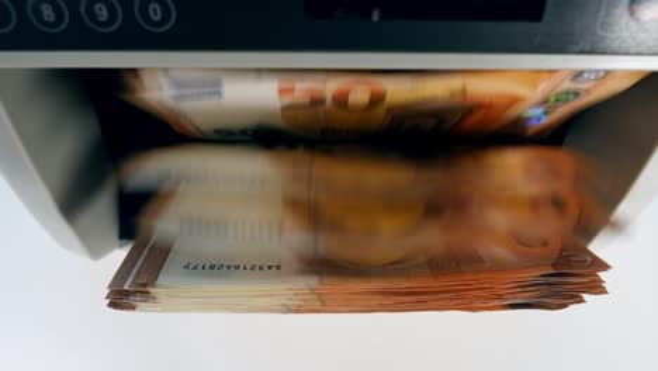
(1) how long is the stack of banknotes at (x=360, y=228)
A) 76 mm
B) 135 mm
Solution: B)
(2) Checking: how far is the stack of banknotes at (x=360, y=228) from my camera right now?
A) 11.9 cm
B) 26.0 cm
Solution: B)
